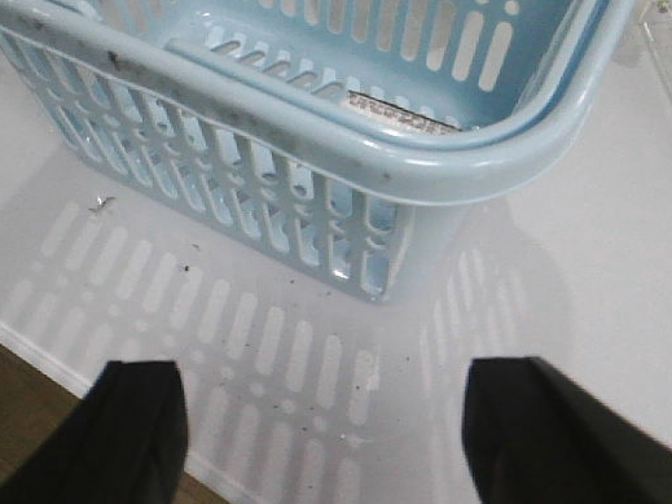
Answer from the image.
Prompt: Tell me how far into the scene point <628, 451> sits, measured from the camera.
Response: approx. 0.082 meters

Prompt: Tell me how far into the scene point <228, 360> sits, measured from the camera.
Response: approx. 0.363 meters

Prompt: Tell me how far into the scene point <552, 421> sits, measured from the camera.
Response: approx. 0.095 meters

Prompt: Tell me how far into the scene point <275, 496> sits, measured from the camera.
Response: approx. 0.331 meters

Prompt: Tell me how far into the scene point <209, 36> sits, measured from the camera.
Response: approx. 0.479 meters

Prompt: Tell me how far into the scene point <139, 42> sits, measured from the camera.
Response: approx. 0.226 meters

